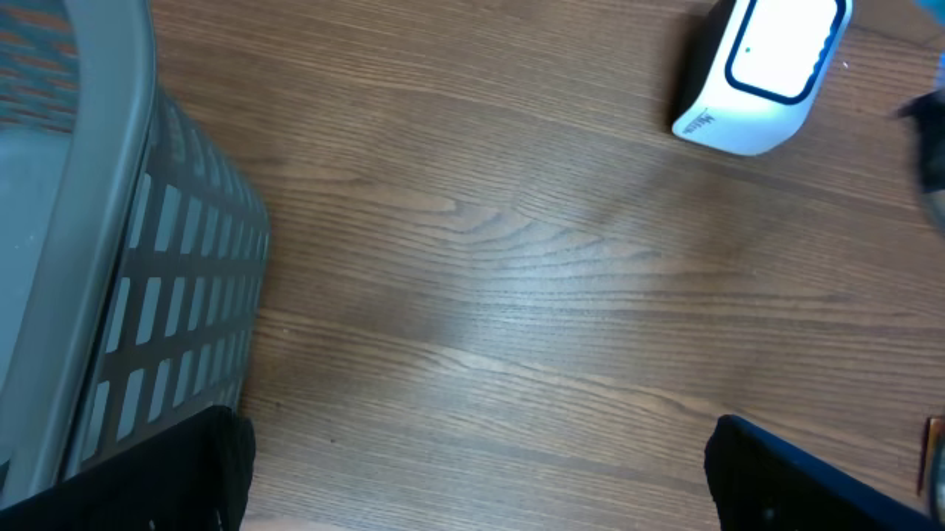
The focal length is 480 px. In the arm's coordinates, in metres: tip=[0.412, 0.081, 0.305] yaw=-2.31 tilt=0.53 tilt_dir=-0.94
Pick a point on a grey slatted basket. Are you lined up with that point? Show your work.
Grey slatted basket: pixel (80, 241)
Spot straight below the gripper: (430, 328)
Gap right in the picture ≈ -0.106 m
Gap up in the picture ≈ 0.042 m
Picture right, in the arm's axes = (cos(yaw), sin(yaw)) = (cos(-2.31), sin(-2.31)) = (-0.674, -0.739)
Picture up, in the arm's axes = (-sin(yaw), cos(yaw)) = (0.739, -0.674)
Move = gap right * picture right + gap up * picture up = -0.106 * (-0.674, -0.739) + 0.042 * (0.739, -0.674) = (0.102, 0.050) m
Target = tip + move = (0.412, 0.081) + (0.102, 0.050) = (0.514, 0.131) m
Length of the move = sqrt(0.102^2 + 0.050^2) = 0.114 m
Lined up (within 0.02 m)? 0.114 >= 0.02, so no
